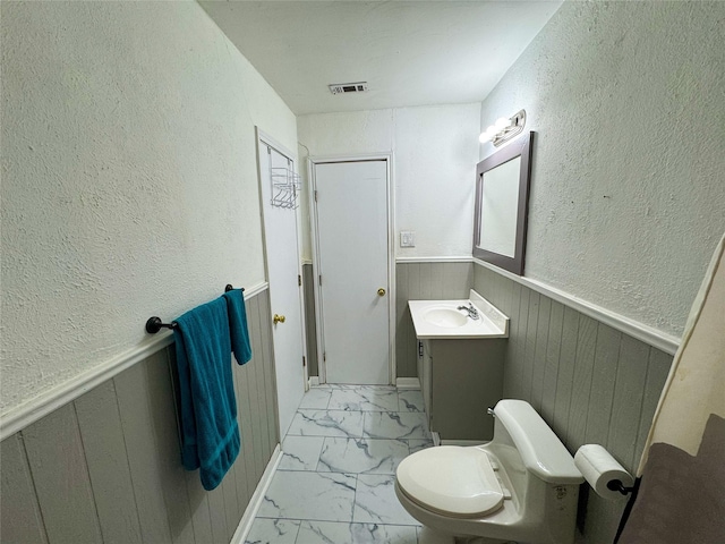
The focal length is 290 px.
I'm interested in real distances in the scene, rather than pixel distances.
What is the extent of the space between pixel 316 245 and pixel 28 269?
6.37ft

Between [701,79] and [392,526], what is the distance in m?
1.97

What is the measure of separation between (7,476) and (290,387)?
1749 mm

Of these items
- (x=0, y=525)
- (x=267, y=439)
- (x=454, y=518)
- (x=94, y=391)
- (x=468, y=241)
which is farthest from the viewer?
(x=468, y=241)

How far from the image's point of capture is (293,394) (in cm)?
228

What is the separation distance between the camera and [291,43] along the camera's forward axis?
1.41 meters

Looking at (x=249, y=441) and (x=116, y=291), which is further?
(x=249, y=441)

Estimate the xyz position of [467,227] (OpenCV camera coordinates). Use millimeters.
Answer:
(854, -365, 2371)

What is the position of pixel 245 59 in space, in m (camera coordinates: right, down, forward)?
(-0.61, -1.11, 1.51)

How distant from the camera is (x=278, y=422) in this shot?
1.92 meters

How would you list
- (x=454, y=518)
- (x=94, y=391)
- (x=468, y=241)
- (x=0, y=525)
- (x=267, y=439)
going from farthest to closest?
1. (x=468, y=241)
2. (x=267, y=439)
3. (x=454, y=518)
4. (x=94, y=391)
5. (x=0, y=525)

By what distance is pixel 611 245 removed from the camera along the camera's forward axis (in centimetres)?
91

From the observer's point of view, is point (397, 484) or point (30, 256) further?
point (397, 484)

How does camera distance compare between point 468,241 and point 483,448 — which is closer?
point 483,448

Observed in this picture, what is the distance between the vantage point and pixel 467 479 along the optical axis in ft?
3.87

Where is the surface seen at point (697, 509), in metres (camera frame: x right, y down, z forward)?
(0.55, 0.39, 0.48)

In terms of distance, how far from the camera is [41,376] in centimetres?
60

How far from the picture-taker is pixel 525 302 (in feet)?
4.89

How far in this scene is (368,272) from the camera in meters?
2.49

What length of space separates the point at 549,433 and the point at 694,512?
0.75 meters

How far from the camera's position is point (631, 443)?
822 millimetres

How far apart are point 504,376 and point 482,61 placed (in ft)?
5.95

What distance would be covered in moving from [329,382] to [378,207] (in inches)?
64.9
